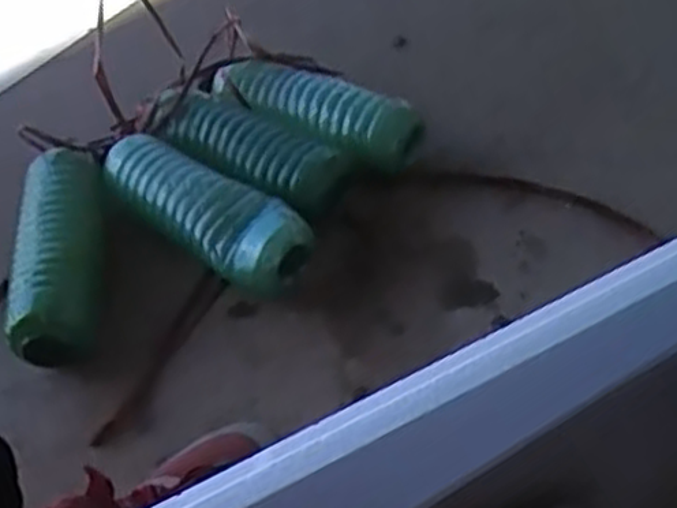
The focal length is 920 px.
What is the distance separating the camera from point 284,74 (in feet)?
2.99

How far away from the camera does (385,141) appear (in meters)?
0.86

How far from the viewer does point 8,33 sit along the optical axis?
1706mm

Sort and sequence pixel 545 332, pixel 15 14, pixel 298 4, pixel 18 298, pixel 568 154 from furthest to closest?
pixel 15 14 → pixel 298 4 → pixel 568 154 → pixel 18 298 → pixel 545 332

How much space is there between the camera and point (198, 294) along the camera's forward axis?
81.4 centimetres

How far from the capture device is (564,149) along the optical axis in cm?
92.7

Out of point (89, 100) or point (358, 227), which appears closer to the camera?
point (358, 227)

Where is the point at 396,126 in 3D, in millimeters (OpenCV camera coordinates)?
(54, -119, 854)

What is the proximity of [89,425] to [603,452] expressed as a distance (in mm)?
421

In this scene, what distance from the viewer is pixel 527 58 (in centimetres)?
100.9

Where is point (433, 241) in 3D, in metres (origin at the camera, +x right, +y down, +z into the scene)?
(0.087, -0.012, 0.838)

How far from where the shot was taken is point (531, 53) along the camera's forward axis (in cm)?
101.4

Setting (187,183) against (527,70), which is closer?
(187,183)

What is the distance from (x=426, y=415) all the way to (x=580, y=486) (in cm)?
13.7

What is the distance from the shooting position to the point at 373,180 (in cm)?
90.1

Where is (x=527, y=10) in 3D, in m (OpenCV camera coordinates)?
(0.221, -0.284, 1.069)

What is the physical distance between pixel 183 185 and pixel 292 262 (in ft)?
0.41

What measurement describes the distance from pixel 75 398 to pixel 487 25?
24.13 inches

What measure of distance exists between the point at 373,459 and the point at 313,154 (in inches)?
20.34

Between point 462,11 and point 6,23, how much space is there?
0.98 m

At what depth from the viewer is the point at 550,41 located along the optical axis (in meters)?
1.03

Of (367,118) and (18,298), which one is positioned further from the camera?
(367,118)

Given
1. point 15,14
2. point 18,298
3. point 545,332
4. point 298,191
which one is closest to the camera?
point 545,332
